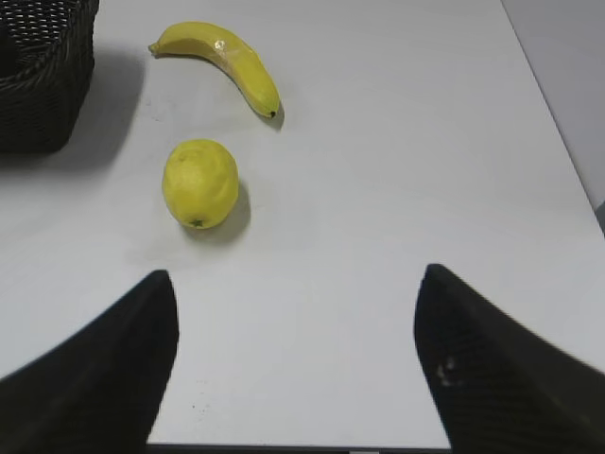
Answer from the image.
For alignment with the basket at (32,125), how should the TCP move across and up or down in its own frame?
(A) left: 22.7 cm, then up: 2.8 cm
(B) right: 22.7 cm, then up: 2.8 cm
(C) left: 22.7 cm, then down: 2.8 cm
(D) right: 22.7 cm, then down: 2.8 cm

C

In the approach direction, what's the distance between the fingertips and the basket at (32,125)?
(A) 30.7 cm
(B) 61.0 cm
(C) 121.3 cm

A

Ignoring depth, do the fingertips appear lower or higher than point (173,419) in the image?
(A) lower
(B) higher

B

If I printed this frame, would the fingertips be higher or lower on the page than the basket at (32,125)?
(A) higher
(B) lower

B

